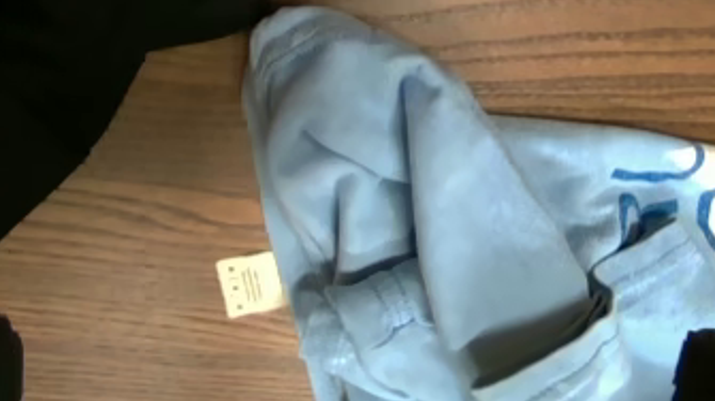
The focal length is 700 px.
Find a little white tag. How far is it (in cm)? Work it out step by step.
Location: (248, 274)
Endpoints: (223, 290), (278, 278)
Span in pixels = √((278 - 223)² + (290 - 278)²) = 56 px
True span ≈ 2.2 cm
Depth = focal length · true span / span in pixels = 700 · 2.2 / 56 = 27.5 cm
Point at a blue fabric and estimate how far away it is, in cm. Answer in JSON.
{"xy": [513, 248], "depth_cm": 22.9}
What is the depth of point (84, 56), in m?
0.223
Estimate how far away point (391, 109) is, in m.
0.224
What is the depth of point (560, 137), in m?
0.261
